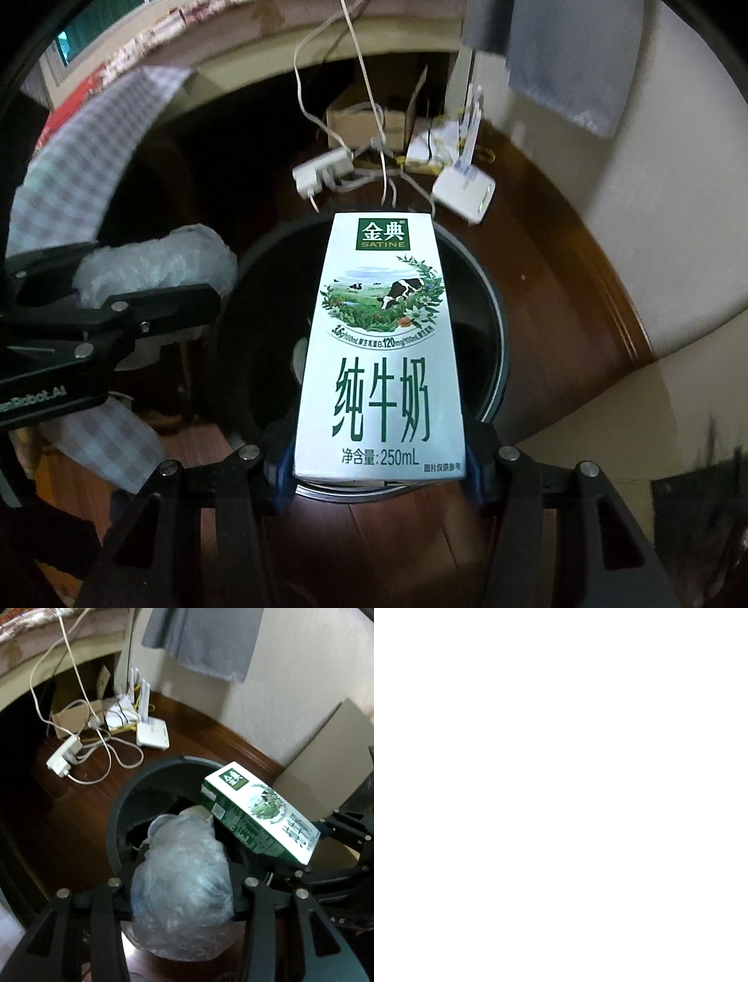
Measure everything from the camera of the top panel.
Assess if the spot at (322, 218) is at a larger distance from the camera than the bag located at (155, 267). (yes/no)

yes

Range to the spot at (243, 301)? Use m. Answer in a sentence.

The camera depth at the spot at (243, 301) is 0.241 m.

how far is it the spot at (322, 218) to the bag located at (155, 267)
Use m. Answer in a sentence.

The spot at (322, 218) and the bag located at (155, 267) are 0.179 m apart.

How far from the camera would you say the spot at (433, 205) is? Use m. Answer in a sentence.

From the lens, the spot at (433, 205) is about 0.548 m away.

Which of the spot at (319, 246) and the spot at (403, 214) is at the greater distance from the camera? Answer in a sentence.

Of the spot at (319, 246) and the spot at (403, 214), the one with the larger depth is the spot at (319, 246).

Find the distance between the spot at (408, 482) and the camera. Use m. Answer in a sentence.

The spot at (408, 482) appears at a camera distance of 0.074 m.

distance from camera to the spot at (440, 397)? Use m. Answer in a sentence.

From the viewpoint of this photo, the spot at (440, 397) is 0.087 m away.

